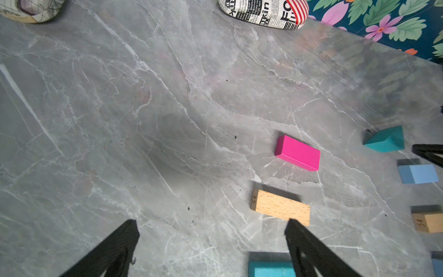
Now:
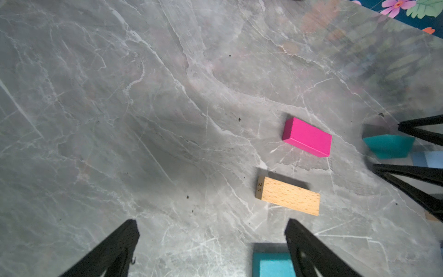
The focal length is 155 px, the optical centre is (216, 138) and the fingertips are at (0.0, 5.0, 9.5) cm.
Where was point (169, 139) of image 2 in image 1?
[173, 155]
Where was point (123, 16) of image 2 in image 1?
[134, 49]
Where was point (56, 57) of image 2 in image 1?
[76, 85]
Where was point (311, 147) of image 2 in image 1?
[300, 162]
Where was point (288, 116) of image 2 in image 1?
[280, 133]
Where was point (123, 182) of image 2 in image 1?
[131, 194]
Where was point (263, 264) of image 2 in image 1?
[257, 271]
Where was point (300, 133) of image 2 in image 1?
[291, 149]
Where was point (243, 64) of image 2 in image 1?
[238, 88]
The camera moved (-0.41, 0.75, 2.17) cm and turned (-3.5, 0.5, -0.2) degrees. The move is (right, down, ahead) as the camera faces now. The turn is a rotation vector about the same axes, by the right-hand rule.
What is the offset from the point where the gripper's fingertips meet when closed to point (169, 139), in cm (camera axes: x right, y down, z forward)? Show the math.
In image 1: (173, 155)
Lens distortion: small
Corrected for the turn = (173, 155) rotated by (3.5, -0.5, 0.2) degrees = (172, 145)
Disparity in y = 145 − 139 = 6 px, too small to triangulate
Depth by eye ≈ 17.1 cm
Right of the camera = (x − centre x) × depth ÷ focal length = (169 − 216) × 17.1 ÷ 155 = -5.2 cm
Down from the camera = (y − centre y) × depth ÷ focal length = (139 − 138) × 17.1 ÷ 155 = 0.1 cm
From the fingertips = (right, down, depth) − fingertips = (-5.2, 0.1, 17.1) − (0.0, 5.0, 9.5) = (-5.2, -4.9, 7.6) cm
Is that point where the fingertips would close? no
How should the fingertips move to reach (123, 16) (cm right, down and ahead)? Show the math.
In image 1: (134, 49)
Lens distortion: small
Corrected for the turn = (134, 49) rotated by (3.5, -0.5, 0.2) degrees = (129, 35)
Disparity in y = 35 − 16 = 19 px
Pixels from centre = 35 − 138 = -103 px
Depth = (focal length × move down − pixels from centre × move ahead) ÷ disparity = (155 × 0.75 − (-103) × 2.17) ÷ 19 = (116.25 − (-223.51)) ÷ 19 = 339.76 ÷ 19 = 17.9 cm
Right of the camera ≈ -10.7 cm
Down from the camera ≈ -13.2 cm
From the fingertips = (right, down, depth) − fingertips = (-10.7, -13.2, 17.9) − (0.0, 5.0, 9.5) = (-10.7, -18.2, 8.4) cm
Is that point where the fingertips would close? no
